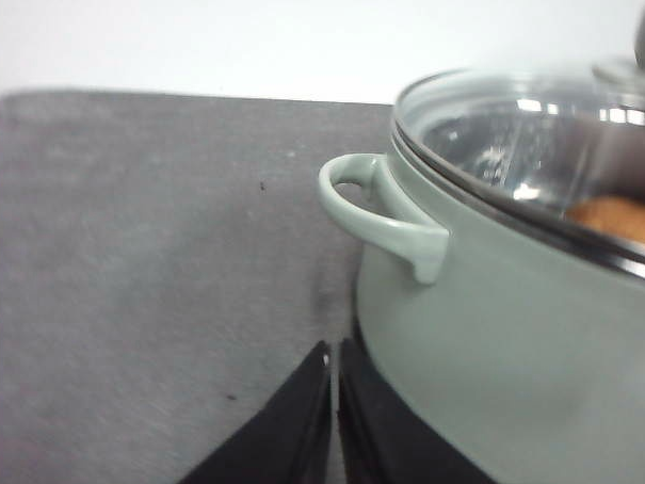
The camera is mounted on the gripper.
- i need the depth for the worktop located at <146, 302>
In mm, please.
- Close to 323mm.
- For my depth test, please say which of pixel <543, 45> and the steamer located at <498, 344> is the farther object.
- Pixel <543, 45>, I'd say.
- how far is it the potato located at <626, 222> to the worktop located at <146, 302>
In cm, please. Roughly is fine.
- Estimated: 28cm.
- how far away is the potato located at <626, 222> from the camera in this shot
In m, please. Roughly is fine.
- Maybe 0.23m.
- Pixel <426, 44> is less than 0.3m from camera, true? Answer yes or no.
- No
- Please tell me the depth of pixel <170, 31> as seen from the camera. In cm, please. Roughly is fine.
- It's about 65cm away.
